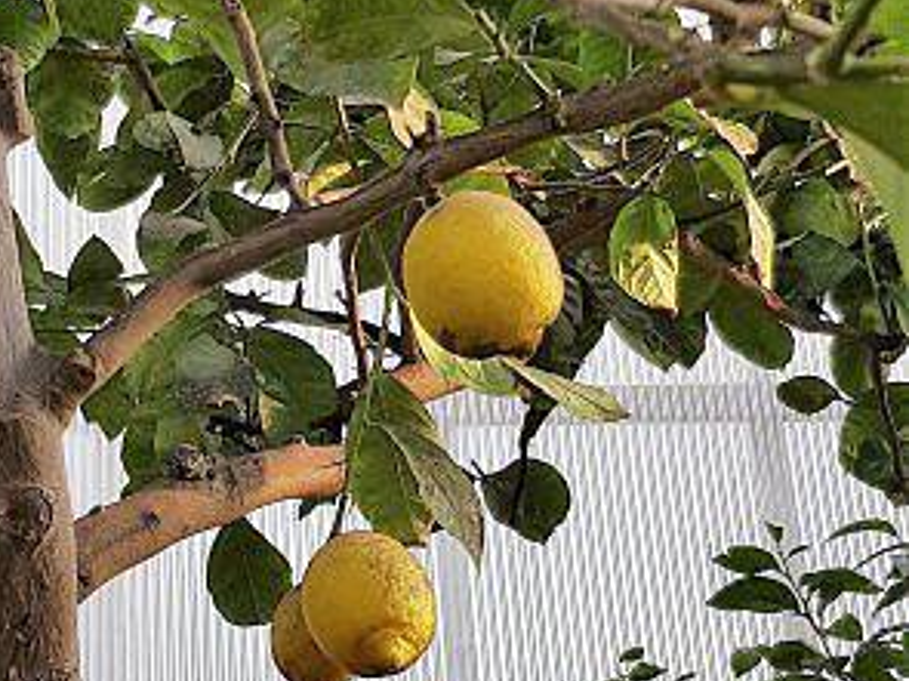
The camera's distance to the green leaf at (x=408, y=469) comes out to 1.62 m.
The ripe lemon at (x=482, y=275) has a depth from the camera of 1.42 m.
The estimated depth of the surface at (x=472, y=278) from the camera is 1.42 m.
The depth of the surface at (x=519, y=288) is 1.41 m.
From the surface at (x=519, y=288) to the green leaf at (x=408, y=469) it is 0.22 m.
